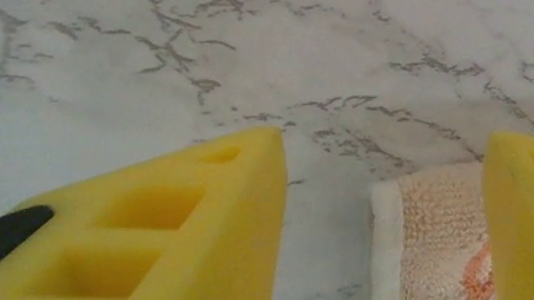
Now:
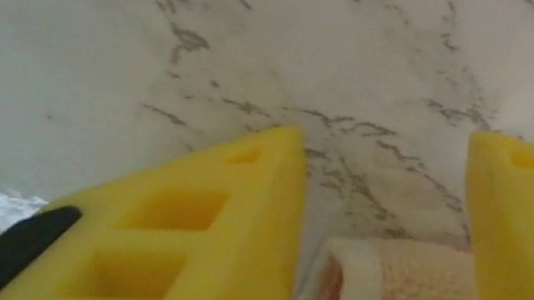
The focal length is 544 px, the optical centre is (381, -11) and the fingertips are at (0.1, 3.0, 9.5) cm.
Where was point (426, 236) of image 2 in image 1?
[442, 168]
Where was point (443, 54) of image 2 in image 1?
[381, 26]
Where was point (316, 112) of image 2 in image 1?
[311, 102]
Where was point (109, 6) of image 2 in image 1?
[147, 82]
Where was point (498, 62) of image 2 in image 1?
[425, 16]
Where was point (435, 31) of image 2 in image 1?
[367, 13]
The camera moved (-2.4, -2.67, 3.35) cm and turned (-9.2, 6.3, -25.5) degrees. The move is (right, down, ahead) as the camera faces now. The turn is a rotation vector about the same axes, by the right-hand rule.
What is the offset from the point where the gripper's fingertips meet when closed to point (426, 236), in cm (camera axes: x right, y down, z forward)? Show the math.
In image 1: (442, 168)
Lens distortion: small
Without the rotation = (442, 168) rotated by (9.2, -6.3, 25.5) degrees = (322, 74)
Disparity in y = 74 - 236 = -162 px
Pixels from centre = 74 - (-11) = 85 px
Depth = (focal length × move down - pixels from centre × move ahead) / disparity = (544 × (-2.67) - 85 × 3.35) / (-162) = (-1452.48 - 284.75) / (-162) = -1737.23 / (-162) = 10.7 cm
Right of the camera = (x - centre x) × depth / focal length = (426 - 381) × 10.7 / 544 = 0.9 cm
Down from the camera = (y - centre y) × depth / focal length = (236 - (-11)) × 10.7 / 544 = 4.9 cm
From the fingertips = (right, down, depth) - fingertips = (0.9, 4.9, 10.7) - (0.1, 3.0, 9.5) = (0.8, 1.9, 1.2) cm
Between the fingers? no
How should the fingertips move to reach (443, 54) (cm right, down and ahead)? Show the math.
In image 1: (381, 26)
Lens distortion: small
Without the rotation = (381, 26) rotated by (9.2, -6.3, 25.5) degrees = (326, -76)
Disparity in y = -76 - 54 = -130 px
Pixels from centre = -76 - (-11) = -65 px
Depth = (focal length × move down - pixels from centre × move ahead) / disparity = (544 × (-2.67) - (-65) × 3.35) / (-130) = (-1452.48 - (-217.75)) / (-130) = -1234.73 / (-130) = 9.5 cm
Right of the camera = (x - centre x) × depth / focal length = (443 - 381) × 9.5 / 544 = 1.1 cm
Down from the camera = (y - centre y) × depth / focal length = (54 - (-11)) × 9.5 / 544 = 1.1 cm
From the fingertips = (right, down, depth) - fingertips = (1.1, 1.1, 9.5) - (0.1, 3.0, 9.5) = (1.0, -1.9, 0.0) cm
Between the fingers? maybe
